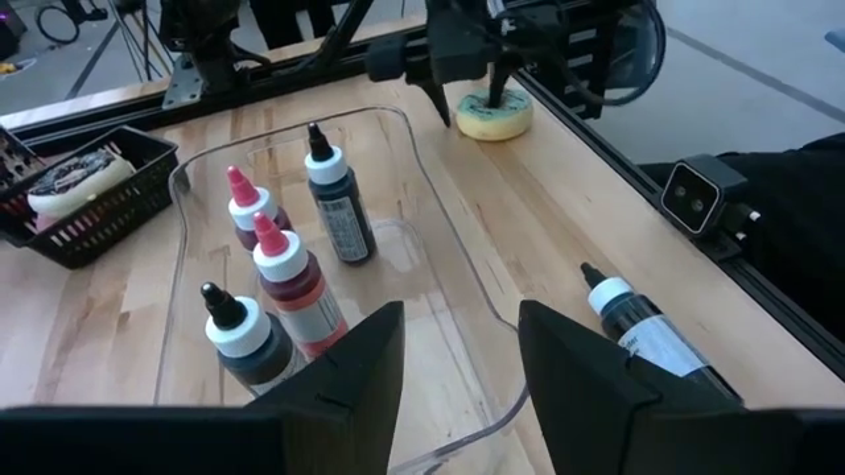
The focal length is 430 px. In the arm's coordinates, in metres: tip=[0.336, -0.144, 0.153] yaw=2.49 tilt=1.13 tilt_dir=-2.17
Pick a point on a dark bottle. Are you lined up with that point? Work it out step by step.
Dark bottle: at (638, 325)
Where the gripper would land, going straight down: below the image
Error right in the image ≈ 0.100 m
Error up in the image ≈ 0.078 m
Image right, in the arm's axes = (cos(yaw), sin(yaw)) = (cos(2.49), sin(2.49)) = (-0.795, 0.606)
Image up, in the arm's axes = (-sin(yaw), cos(yaw)) = (-0.606, -0.795)
Move = error right × image right + error up × image up = 0.100 × (-0.795, 0.606) + 0.078 × (-0.606, -0.795) = (-0.127, -0.001) m
Goal = tip + move = (0.336, -0.144) + (-0.127, -0.001) = (0.209, -0.145) m
Distance to move = √((-0.127)² + (-0.001)²) = 0.127 m
Lined up (within 0.02 m)? 0.127 ≥ 0.02, so no
